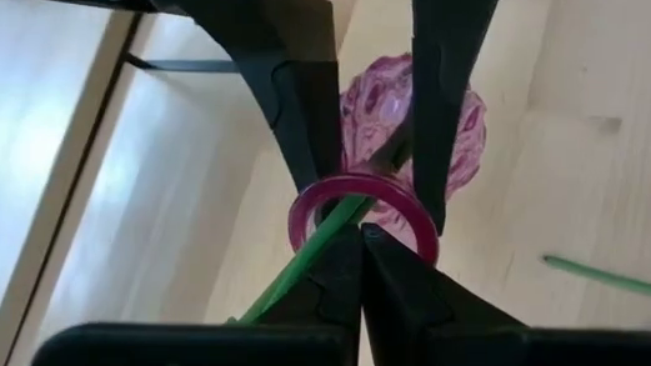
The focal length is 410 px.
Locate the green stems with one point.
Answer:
(314,244)

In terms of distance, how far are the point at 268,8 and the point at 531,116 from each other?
19.8 cm

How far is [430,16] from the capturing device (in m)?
0.085

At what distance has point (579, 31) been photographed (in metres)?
0.240

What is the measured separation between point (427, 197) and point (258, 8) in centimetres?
6.4

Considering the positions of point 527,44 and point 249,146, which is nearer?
point 527,44

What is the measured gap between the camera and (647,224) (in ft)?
0.668

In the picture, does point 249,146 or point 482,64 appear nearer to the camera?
point 482,64

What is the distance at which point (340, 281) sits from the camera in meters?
0.072

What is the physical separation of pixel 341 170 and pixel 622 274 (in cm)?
17.3

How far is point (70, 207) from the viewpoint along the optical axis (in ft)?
1.446

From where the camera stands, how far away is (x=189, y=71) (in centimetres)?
40.4

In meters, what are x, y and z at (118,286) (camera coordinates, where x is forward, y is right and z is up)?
(0.372, -0.194, -0.097)

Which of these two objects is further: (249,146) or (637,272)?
(249,146)

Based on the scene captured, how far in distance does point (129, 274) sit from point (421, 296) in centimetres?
36.7

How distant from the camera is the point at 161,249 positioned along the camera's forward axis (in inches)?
14.10

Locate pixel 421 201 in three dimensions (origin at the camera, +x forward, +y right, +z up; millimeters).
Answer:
(107, 25, -5)

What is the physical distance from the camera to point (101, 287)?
383mm
